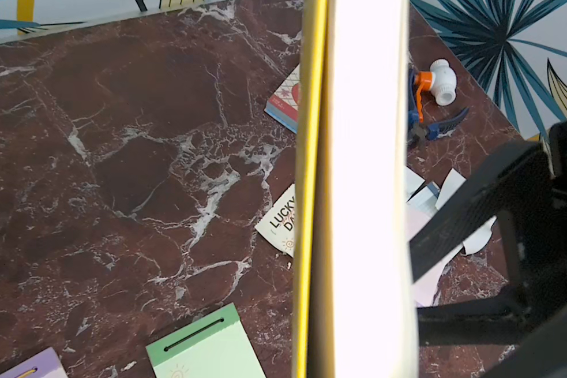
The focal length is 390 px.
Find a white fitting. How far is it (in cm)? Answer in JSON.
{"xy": [442, 89], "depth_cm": 62.4}
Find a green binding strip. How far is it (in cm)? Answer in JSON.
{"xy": [223, 318], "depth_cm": 39.1}
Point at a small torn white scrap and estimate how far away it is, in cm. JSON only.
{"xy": [277, 227], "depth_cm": 47.1}
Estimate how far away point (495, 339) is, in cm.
13.5
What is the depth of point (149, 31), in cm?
54.1
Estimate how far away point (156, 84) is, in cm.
50.8
